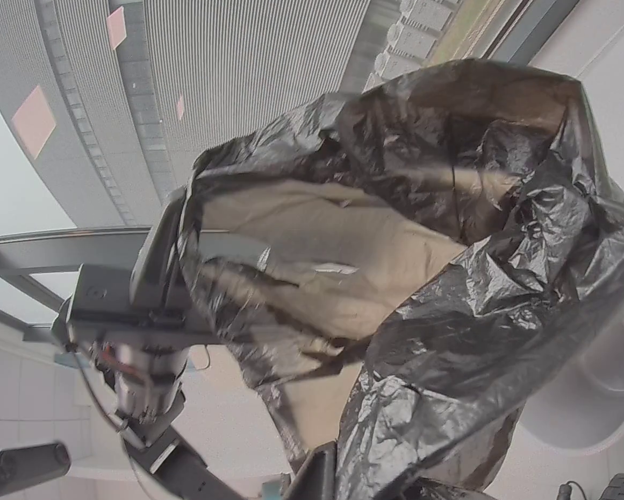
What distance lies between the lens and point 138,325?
5.48 inches

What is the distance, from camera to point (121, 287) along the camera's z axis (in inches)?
5.84

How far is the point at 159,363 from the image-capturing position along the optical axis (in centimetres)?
15.7

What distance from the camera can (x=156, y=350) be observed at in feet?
0.496

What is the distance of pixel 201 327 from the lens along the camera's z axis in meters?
0.161

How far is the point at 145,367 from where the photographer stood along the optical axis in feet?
0.502
